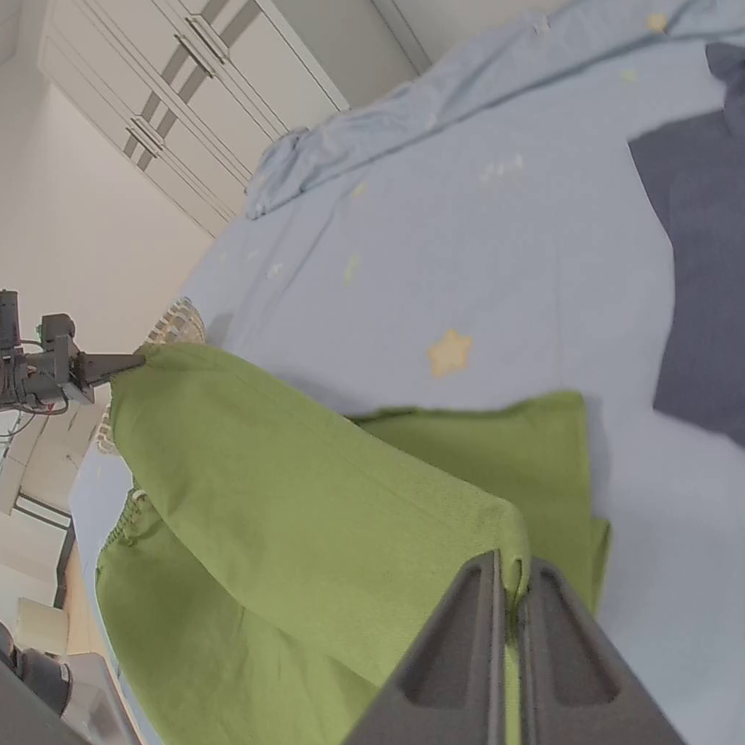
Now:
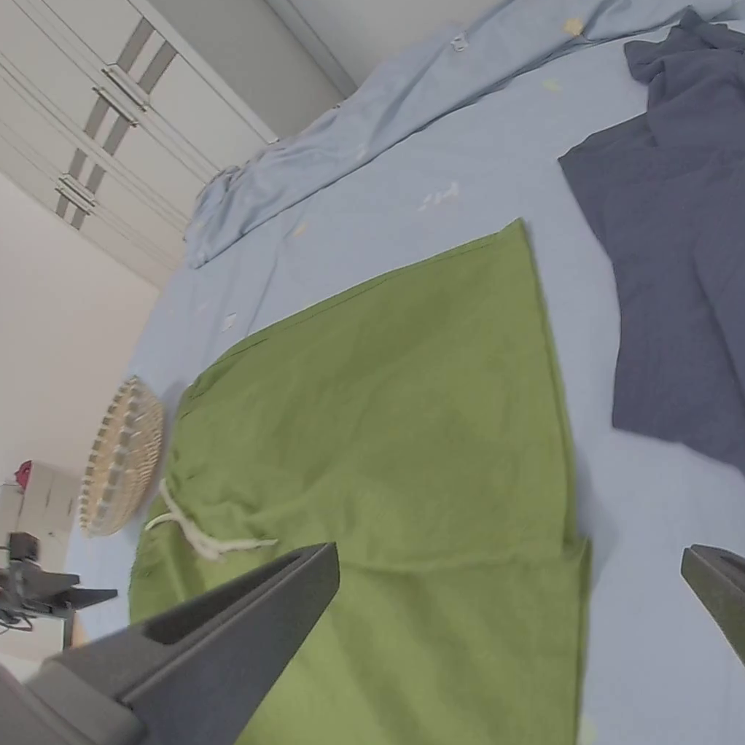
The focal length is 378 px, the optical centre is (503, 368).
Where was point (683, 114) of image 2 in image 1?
out of view
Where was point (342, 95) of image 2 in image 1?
[417, 70]
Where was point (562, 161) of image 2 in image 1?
[632, 143]
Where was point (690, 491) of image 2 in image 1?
[730, 488]
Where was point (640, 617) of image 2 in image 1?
[653, 620]
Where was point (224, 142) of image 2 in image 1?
[297, 104]
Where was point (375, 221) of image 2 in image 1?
[435, 186]
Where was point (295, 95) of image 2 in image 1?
[371, 66]
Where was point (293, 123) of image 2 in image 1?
[365, 93]
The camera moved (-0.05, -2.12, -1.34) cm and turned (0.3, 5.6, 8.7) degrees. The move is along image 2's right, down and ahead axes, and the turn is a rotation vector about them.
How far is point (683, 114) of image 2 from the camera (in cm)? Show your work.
Same point in image 1: out of view, so can't triangulate
Estimated depth ~ 26.7 cm
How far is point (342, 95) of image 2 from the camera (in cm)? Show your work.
Same point in image 1: (417, 70)
Lens distortion: too large to triangulate
Estimated depth ~ 132.1 cm
